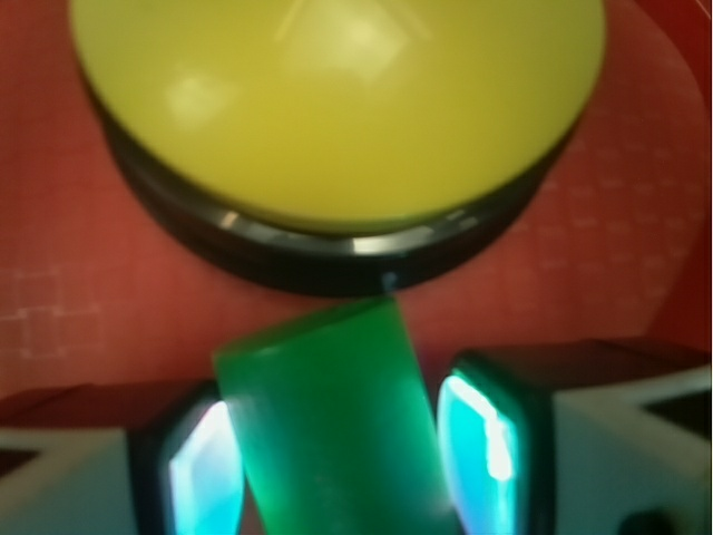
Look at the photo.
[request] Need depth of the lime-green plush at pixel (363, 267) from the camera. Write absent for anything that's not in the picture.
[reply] absent
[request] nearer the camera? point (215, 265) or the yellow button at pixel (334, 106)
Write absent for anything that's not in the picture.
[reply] The yellow button at pixel (334, 106)
